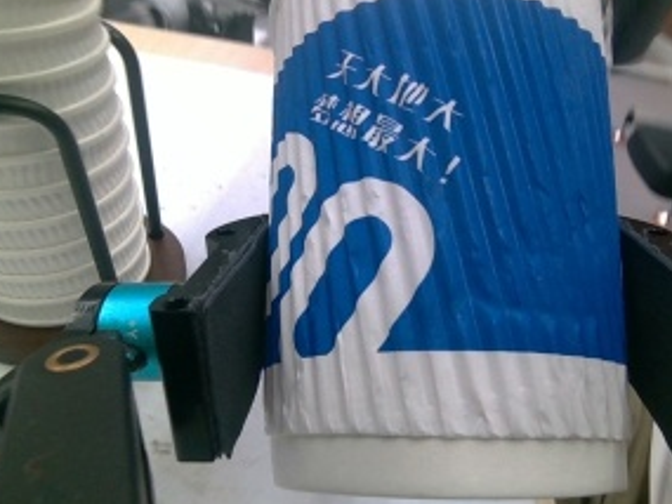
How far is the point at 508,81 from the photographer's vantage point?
0.074 metres

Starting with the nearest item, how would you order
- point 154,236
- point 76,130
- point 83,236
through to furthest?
point 76,130 < point 83,236 < point 154,236

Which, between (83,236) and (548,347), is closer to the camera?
(548,347)

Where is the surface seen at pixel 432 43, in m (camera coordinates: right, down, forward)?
(0.015, -0.032, 0.076)

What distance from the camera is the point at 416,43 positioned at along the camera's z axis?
0.076 metres

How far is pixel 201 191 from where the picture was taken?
1.182 feet

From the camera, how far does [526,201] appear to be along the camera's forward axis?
0.072 meters

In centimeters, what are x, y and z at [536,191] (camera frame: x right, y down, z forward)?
(2.9, -0.9, 7.2)

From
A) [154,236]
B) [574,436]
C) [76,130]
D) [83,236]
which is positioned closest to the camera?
[574,436]

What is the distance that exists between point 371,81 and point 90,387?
5.6 cm

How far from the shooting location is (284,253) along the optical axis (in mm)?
82

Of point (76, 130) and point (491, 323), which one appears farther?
point (76, 130)

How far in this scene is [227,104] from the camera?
0.458 meters

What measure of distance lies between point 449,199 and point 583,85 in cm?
2.9

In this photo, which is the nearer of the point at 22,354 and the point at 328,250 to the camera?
the point at 328,250

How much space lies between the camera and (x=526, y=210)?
71 mm

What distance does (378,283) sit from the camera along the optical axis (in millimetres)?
72

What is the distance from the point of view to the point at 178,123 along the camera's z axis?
0.423 m

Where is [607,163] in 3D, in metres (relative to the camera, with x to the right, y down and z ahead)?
(0.044, -0.014, 0.078)

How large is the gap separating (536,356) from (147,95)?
453 millimetres

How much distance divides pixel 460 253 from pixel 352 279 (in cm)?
1.6

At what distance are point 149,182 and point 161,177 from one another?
9.2 centimetres

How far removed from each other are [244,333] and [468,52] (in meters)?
0.057
